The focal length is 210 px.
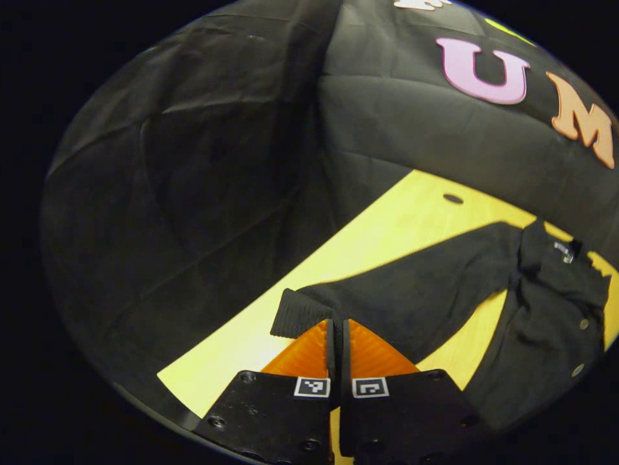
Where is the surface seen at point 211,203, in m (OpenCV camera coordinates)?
(-0.231, -0.077, 0.436)

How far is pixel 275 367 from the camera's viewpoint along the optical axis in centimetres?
7.6

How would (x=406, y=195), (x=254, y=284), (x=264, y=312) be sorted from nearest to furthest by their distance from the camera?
(x=264, y=312)
(x=406, y=195)
(x=254, y=284)

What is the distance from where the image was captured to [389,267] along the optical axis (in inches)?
8.56

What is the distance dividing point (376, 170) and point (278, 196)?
1.136 ft

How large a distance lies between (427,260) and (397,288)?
0.068 meters

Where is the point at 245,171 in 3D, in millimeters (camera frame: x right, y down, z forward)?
(-169, -177, 492)

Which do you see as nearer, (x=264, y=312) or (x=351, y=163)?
(x=264, y=312)

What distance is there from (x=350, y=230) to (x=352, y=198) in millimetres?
511

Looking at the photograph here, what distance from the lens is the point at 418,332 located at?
0.145m

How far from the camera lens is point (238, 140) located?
1.402 ft

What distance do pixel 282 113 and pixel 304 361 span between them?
63.6 cm

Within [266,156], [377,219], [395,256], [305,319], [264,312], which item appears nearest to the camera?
[305,319]

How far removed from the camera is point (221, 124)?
1.204 ft

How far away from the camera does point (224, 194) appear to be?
0.460 meters

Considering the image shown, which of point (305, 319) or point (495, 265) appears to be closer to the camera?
point (305, 319)

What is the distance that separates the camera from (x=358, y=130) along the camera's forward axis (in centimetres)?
60.4

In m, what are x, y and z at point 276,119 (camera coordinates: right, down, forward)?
(-0.108, -0.362, 0.498)

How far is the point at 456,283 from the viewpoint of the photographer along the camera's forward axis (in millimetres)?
183

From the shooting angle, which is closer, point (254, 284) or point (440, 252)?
point (440, 252)

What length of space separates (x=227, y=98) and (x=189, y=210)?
0.968 feet

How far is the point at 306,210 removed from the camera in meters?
0.822

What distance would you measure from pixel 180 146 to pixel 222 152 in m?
0.114
